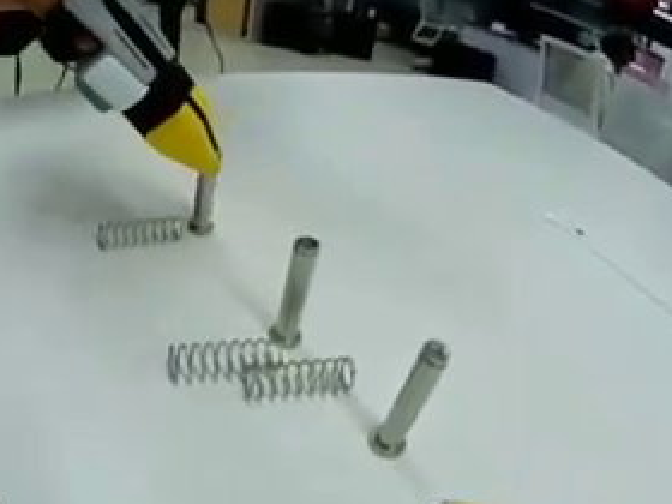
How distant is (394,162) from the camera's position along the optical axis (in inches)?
20.13

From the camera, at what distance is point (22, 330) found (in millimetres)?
212

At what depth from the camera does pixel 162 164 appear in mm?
396

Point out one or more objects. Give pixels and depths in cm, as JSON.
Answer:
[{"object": "pins", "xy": [298, 291], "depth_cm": 23.6}]

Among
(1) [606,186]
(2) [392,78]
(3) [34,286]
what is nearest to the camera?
(3) [34,286]

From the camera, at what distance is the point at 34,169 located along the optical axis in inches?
13.78

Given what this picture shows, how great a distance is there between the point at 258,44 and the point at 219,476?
4.801m

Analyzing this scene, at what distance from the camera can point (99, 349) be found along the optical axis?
21.7cm

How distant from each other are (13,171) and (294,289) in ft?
0.876

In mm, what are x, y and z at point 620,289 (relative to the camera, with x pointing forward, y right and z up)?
(411, 263, -27)

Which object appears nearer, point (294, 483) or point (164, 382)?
point (294, 483)

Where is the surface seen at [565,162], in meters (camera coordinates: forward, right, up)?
(0.719, 0.358, 0.138)

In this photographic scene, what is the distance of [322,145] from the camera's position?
1.666 feet

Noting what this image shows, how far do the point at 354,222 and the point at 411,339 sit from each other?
4.94 inches

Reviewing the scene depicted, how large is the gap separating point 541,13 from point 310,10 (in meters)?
2.215

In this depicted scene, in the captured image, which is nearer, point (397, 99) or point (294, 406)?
point (294, 406)

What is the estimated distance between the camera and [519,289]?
1.179 ft

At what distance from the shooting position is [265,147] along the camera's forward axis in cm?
47.0
